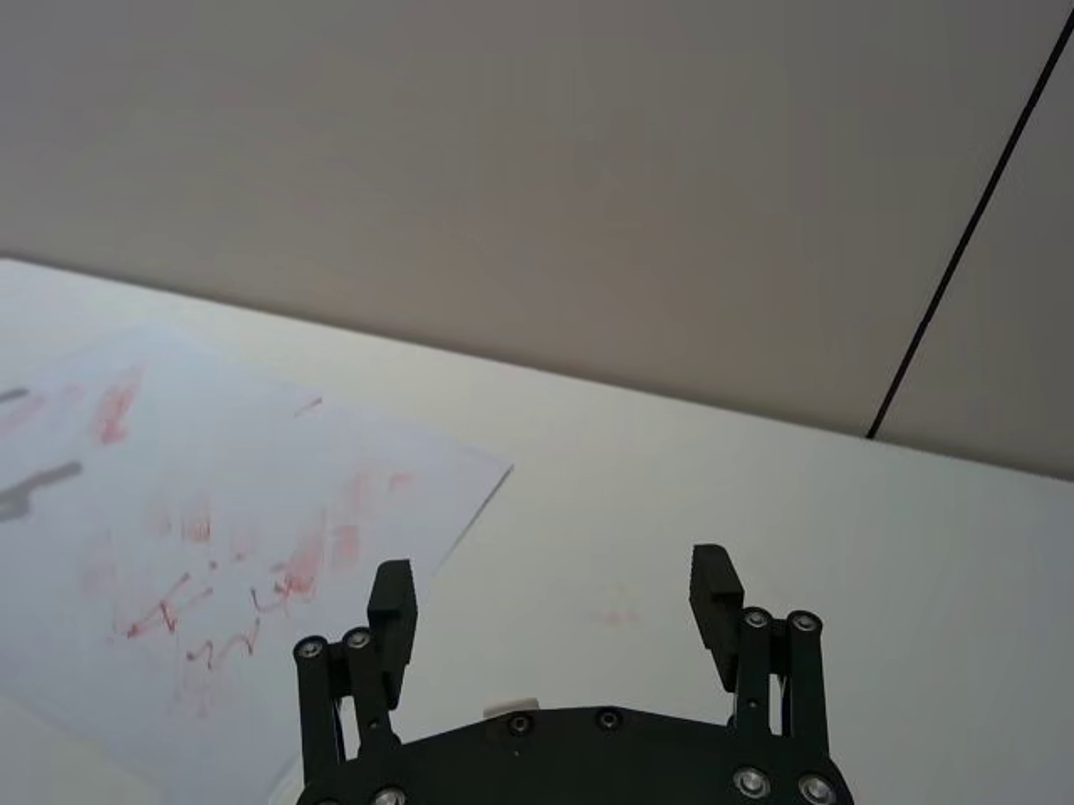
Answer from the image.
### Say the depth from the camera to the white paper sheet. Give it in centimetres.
Approximately 33.5 cm.

